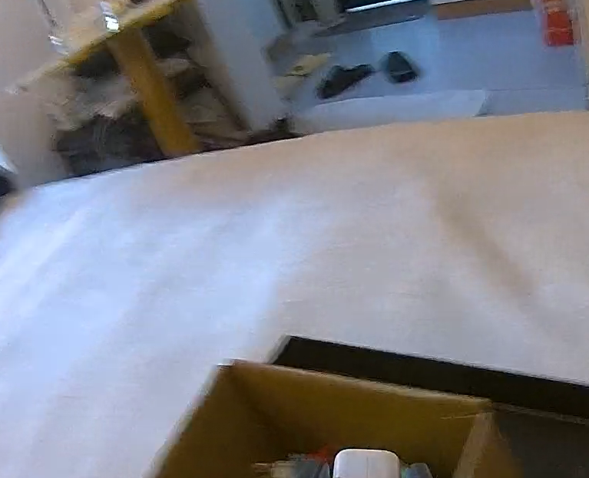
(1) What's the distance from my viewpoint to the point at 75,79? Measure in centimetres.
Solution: Roughly 166.7 cm from the viewpoint.
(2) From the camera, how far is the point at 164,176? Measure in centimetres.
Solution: About 83.1 cm.
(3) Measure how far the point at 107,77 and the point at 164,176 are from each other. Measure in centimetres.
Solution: Straight line: 97.1 cm.
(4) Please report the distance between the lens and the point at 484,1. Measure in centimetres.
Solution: I'd say 229.5 cm.
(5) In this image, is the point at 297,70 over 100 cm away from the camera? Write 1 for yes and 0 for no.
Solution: 1
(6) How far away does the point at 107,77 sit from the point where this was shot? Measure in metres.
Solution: About 1.630 m.
